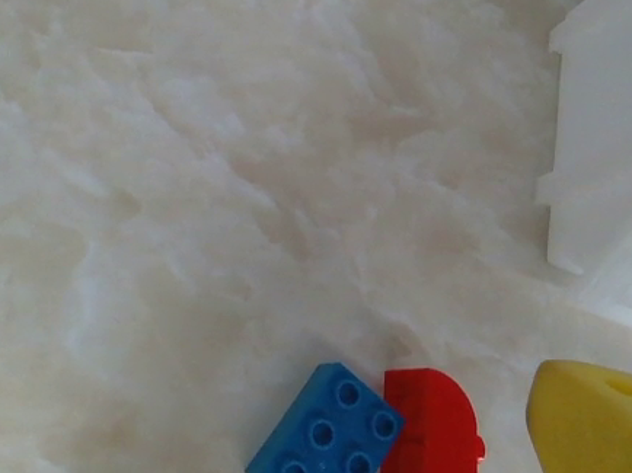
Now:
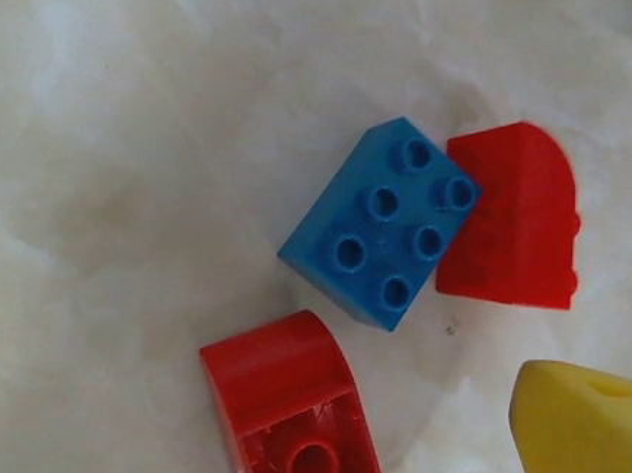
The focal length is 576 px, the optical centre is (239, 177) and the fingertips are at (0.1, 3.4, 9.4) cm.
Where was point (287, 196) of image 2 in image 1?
[254, 422]
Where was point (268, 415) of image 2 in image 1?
out of view
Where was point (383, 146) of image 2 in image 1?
[324, 385]
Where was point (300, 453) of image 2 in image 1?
out of view
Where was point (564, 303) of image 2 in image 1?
out of view
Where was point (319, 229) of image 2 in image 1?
[274, 453]
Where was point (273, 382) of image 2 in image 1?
out of view
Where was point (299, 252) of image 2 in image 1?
[260, 471]
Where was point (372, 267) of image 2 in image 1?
out of view
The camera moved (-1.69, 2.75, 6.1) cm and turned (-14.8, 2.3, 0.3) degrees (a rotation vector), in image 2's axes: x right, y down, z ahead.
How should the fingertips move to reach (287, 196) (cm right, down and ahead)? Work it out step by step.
Same point in image 1: (254, 422)
Lens distortion: small
Without the rotation = (254, 422) rotated by (14.8, -2.3, -0.3) degrees = (231, 260)
Shift in y = 260 - 196 = 64 px
Pixels from centre = 260 - 177 = 83 px
Depth = (focal length * move down - pixels from centre * move ahead) / shift = (576 * 2.75 - 83 * 6.1) / 64 = (1584 - 506.3) / 64 = 1077.7 / 64 = 16.8 cm
Right of the camera = (x - centre x) * depth / focal length = (287 - 239) * 16.8 / 576 = 1.4 cm
Down from the camera = (y - centre y) * depth / focal length = (196 - 177) * 16.8 / 576 = 0.6 cm
Offset = (right, down, depth) - fingertips = (1.4, 0.6, 16.8) - (0.1, 3.4, 9.4) = (1.3, -2.8, 7.4) cm
If I closed now, would that point be between the fingertips? no
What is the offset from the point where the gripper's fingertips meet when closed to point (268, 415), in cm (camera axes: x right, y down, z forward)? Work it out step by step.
Same point in image 1: out of view, so can't triangulate
Depth ~ 13.1 cm
Right of the camera = (x - centre x) * depth / focal length = (268 - 239) * 13.1 / 576 = 0.7 cm
Down from the camera = (y - centre y) * depth / focal length = (415 - 177) * 13.1 / 576 = 5.4 cm
Offset = (right, down, depth) - fingertips = (0.7, 5.4, 13.1) - (0.1, 3.4, 9.4) = (0.6, 2.0, 3.7) cm
If I closed now, would that point be between the fingertips? no
